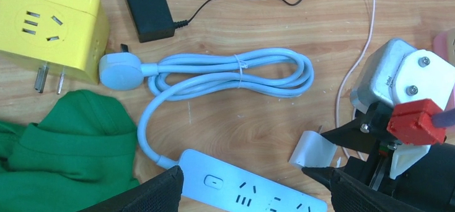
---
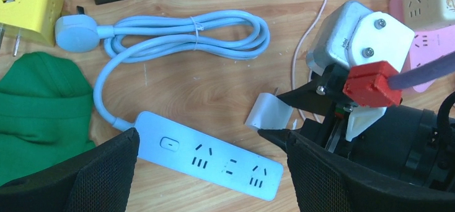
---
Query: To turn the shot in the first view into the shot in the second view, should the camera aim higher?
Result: no
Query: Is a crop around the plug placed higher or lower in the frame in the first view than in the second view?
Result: lower
